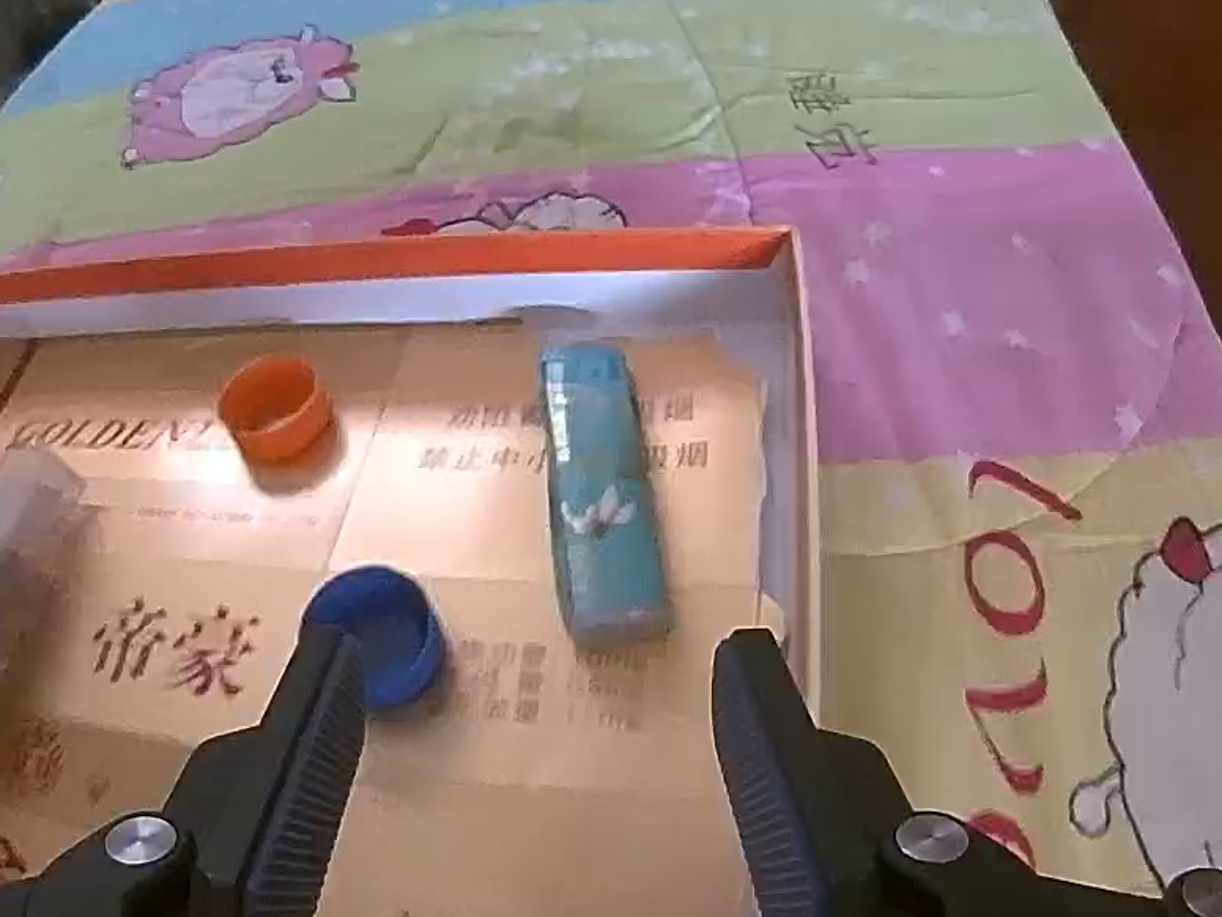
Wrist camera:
The true width of the teal lighter is 0.02 metres.
Between the teal lighter at pixel (611, 583) and the cartoon quilt at pixel (1076, 632), the distance is 0.11 metres.
The cartoon quilt appears at a camera distance of 0.19 metres.
The teal lighter lies at roughly 0.20 metres from the camera.
